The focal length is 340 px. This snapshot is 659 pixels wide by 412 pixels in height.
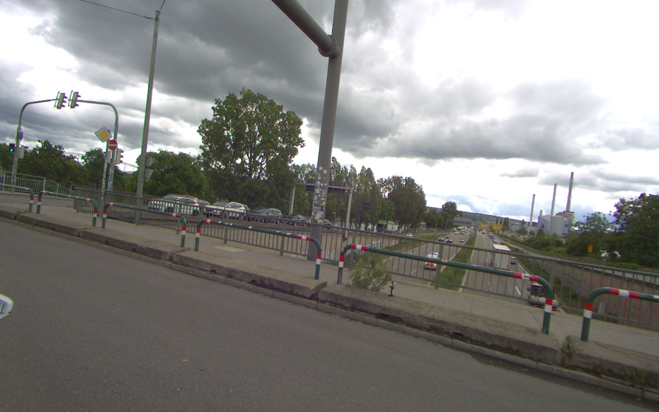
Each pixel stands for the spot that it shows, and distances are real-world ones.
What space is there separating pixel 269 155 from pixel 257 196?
683 centimetres

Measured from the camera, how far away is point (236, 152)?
50.1 metres

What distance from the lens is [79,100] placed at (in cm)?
2046

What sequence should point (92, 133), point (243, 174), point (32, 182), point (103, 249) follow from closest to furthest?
point (103, 249) < point (92, 133) < point (32, 182) < point (243, 174)

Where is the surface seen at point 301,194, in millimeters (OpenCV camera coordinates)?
(-5775, -3918, 65478)

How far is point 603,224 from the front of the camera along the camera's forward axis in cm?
7915

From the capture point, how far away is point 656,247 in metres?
49.9

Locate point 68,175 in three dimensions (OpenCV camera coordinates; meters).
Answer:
(-24.77, -3.63, 31.92)

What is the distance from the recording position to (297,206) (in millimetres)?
66475

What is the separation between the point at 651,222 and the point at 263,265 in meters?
66.7

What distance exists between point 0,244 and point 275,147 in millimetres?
45119

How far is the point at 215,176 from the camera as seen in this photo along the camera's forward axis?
169ft

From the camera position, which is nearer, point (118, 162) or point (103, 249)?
point (103, 249)

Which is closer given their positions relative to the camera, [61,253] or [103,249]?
[61,253]

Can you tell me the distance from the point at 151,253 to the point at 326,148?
16.1ft

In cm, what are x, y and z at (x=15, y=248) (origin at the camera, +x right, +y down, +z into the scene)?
(-640, 65, 687)

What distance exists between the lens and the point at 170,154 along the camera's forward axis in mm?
40741

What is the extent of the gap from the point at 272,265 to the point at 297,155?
49708 mm

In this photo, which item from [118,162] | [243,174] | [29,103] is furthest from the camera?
[243,174]

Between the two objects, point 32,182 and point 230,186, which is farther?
point 230,186

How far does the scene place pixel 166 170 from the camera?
128 feet

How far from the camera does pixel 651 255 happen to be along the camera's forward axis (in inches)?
1991

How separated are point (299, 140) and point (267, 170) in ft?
24.6
